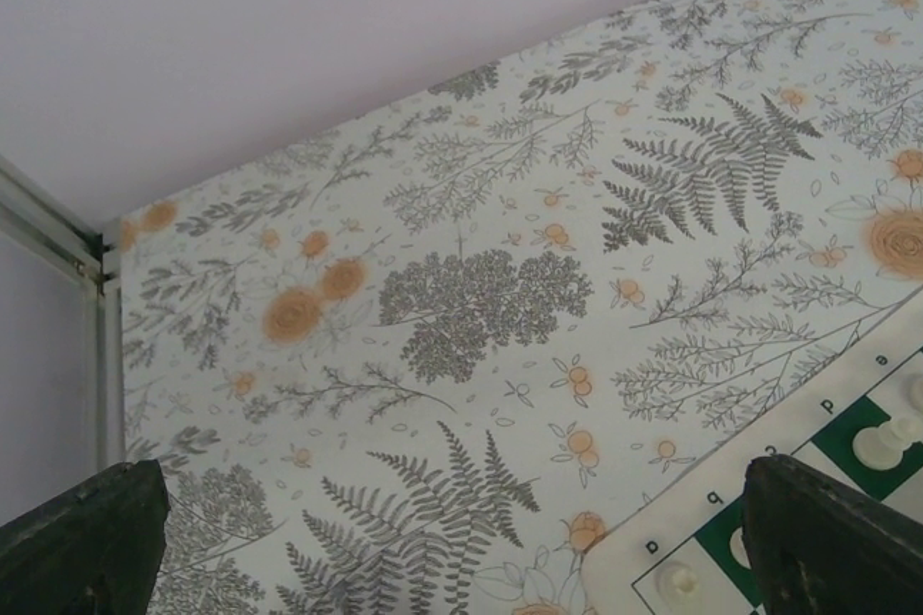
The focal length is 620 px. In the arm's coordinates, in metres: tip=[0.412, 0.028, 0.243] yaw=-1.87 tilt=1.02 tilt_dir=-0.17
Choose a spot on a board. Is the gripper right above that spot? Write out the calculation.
Board: at (682, 530)
Spot straight below the gripper: (557, 606)
Gap right in the picture: about 0.062 m
Gap up in the picture: about 0.031 m
Picture right, in the arm's axes = (cos(yaw), sin(yaw)) = (cos(-1.87), sin(-1.87)) = (-0.295, -0.956)
Picture up, in the arm's axes = (-sin(yaw), cos(yaw)) = (0.956, -0.295)
Move = gap right * picture right + gap up * picture up = 0.062 * (-0.295, -0.956) + 0.031 * (0.956, -0.295) = (0.011, -0.068) m
Goal = tip + move = (0.412, 0.028) + (0.011, -0.068) = (0.423, -0.040) m
Distance to move = sqrt(0.011^2 + (-0.068)^2) = 0.069 m
Lined up (within 0.02 m)? 0.069 >= 0.02, so no
